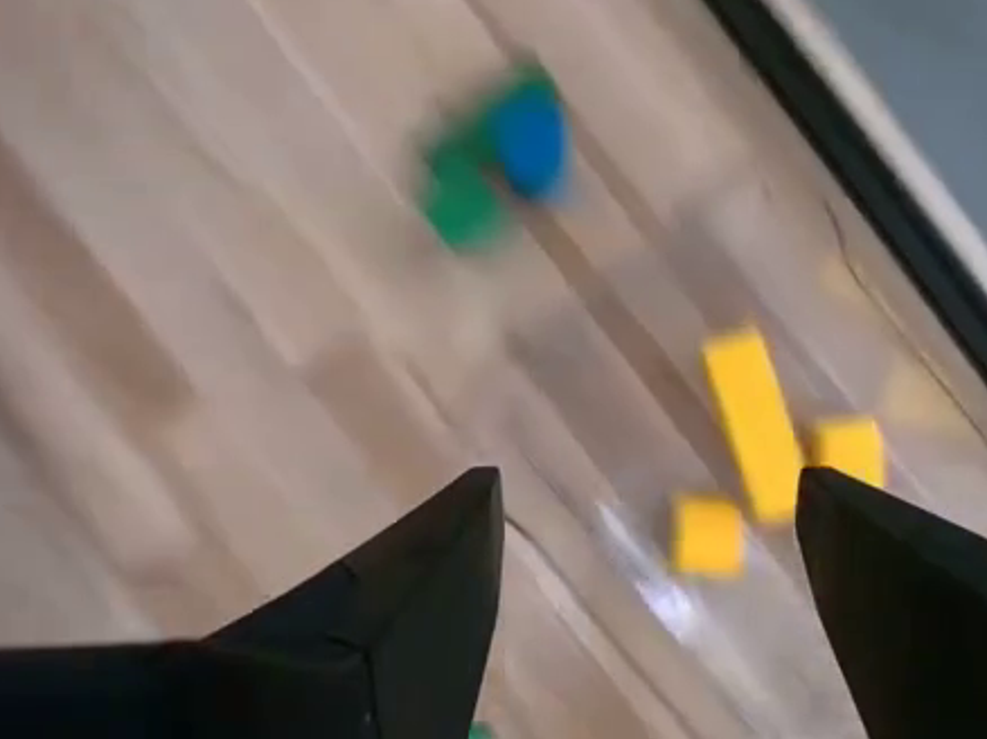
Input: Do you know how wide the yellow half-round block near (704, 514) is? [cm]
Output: 3.3 cm
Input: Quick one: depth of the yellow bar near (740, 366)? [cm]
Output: 35.6 cm
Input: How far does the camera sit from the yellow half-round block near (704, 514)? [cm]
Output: 35.3 cm
